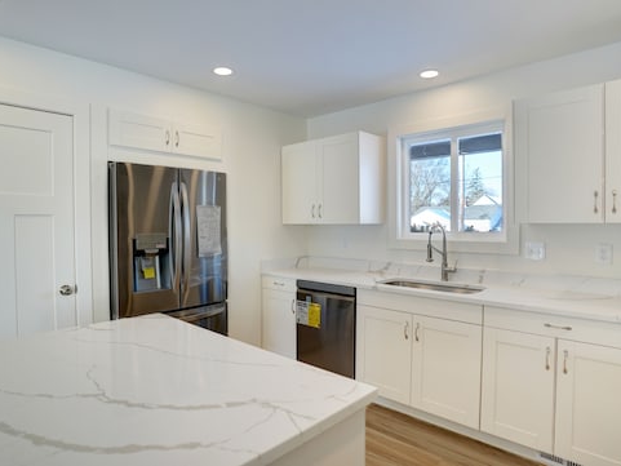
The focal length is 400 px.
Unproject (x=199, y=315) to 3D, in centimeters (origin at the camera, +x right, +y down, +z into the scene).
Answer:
(-88, 65, 318)

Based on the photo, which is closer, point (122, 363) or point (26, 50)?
point (122, 363)

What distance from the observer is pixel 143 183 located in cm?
285

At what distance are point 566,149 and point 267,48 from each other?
188 cm

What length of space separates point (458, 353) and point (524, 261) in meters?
0.85

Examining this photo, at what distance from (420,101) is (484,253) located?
1.35m

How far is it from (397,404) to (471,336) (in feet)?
2.72

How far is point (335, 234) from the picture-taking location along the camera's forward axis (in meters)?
4.06

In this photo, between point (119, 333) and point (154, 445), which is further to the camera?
point (119, 333)

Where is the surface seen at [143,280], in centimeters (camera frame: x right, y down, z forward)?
(-119, 34, 286)

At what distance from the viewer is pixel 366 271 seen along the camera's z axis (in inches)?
147

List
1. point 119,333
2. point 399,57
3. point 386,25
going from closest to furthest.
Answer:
point 119,333 < point 386,25 < point 399,57

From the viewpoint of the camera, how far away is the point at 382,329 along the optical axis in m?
2.92

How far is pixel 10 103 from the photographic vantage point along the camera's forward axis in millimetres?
2365

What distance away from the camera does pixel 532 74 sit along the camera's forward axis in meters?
2.80

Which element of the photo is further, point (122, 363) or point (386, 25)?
point (386, 25)

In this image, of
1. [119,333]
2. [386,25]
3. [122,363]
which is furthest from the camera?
[386,25]

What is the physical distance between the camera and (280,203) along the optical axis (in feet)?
13.1

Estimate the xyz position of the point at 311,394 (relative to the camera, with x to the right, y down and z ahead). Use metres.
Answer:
(0.00, 0.44, 1.10)

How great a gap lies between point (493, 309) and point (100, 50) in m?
2.91

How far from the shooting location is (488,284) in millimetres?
2963

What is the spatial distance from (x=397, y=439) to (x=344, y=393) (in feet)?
5.76

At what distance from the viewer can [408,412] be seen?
9.40 feet
